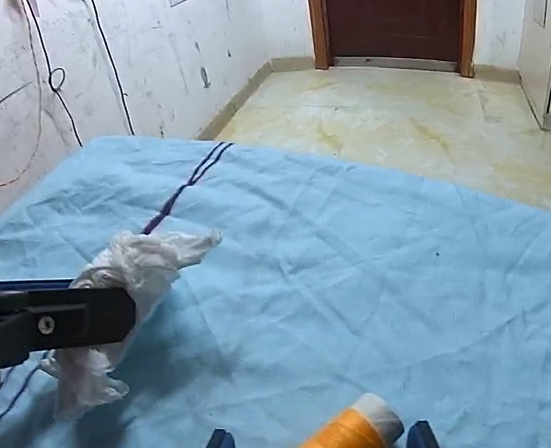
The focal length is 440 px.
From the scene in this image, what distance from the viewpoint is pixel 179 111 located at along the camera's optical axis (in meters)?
1.680

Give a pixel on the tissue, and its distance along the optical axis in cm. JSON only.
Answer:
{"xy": [152, 258], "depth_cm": 14.1}

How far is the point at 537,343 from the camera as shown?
0.129 metres

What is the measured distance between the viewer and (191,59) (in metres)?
1.740

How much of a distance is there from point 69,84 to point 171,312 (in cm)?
116.9

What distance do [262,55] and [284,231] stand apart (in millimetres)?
2472

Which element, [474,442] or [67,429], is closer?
[474,442]

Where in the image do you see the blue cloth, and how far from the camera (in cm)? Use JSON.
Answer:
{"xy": [457, 309], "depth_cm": 14.6}

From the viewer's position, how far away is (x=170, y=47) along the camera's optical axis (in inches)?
62.10

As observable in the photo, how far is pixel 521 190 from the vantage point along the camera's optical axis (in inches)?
54.44

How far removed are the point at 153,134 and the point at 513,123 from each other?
1530 mm

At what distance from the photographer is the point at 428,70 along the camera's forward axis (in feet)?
7.604

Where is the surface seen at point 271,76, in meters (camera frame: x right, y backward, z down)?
(-0.035, -2.502, -0.887)

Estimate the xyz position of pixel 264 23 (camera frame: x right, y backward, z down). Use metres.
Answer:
(-0.086, -2.413, -1.207)

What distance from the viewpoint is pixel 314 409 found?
126 millimetres

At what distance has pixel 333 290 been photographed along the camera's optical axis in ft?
0.533

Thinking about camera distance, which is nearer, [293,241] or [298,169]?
[293,241]

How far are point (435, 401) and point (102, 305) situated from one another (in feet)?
0.363

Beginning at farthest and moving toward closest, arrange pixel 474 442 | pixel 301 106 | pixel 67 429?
pixel 301 106 > pixel 67 429 > pixel 474 442
